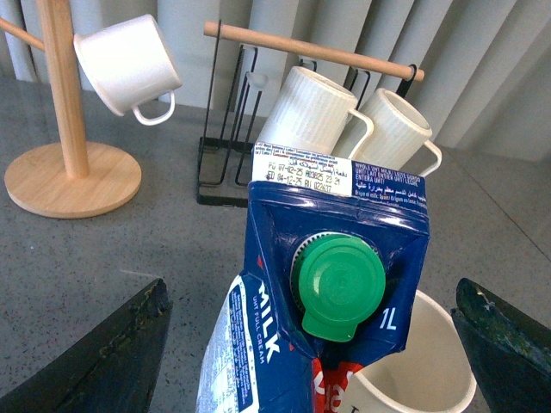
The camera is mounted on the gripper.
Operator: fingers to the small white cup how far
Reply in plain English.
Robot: It measures 27.0 cm.
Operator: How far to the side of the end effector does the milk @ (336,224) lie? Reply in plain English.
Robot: 1.1 cm right, more or less.
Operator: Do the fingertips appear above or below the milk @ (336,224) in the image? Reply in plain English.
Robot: In the image, the fingertips are below the milk @ (336,224).
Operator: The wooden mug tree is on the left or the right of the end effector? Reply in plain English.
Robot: Left, judging by the image.
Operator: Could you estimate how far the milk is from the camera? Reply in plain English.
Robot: Estimated at 11.3 cm.
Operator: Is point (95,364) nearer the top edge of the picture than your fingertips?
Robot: No.
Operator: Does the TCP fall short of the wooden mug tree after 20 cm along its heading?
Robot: yes
